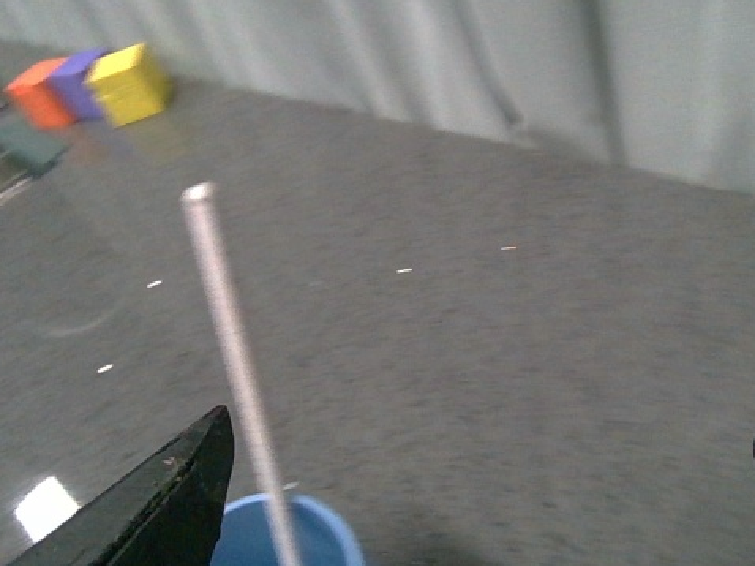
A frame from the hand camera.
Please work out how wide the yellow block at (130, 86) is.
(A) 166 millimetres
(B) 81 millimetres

(B) 81 millimetres

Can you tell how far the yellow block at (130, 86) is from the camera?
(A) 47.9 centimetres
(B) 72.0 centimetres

(B) 72.0 centimetres

